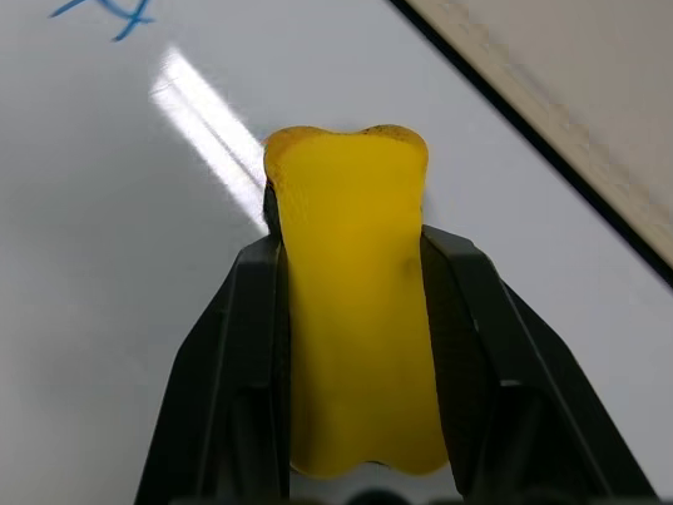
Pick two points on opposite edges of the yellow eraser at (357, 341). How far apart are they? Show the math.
Physical size: about 6.1 cm
Endpoints: (344, 134), (365, 461)
Size in the image = sqrt((365 - 344)^2 + (461 - 134)^2) = 328 px
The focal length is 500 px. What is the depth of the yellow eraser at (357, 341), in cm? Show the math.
Distance from the camera = focal length * physical size / size in the image = 500 * 6.1 / 328 = 9.3 cm
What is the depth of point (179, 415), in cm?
6.1
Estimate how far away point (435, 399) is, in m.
0.087
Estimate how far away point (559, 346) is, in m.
0.068
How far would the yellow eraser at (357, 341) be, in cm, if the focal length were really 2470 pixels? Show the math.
Distance from the camera = focal length * physical size / size in the image = 2470 * 6.1 / 328 = 45.9 cm
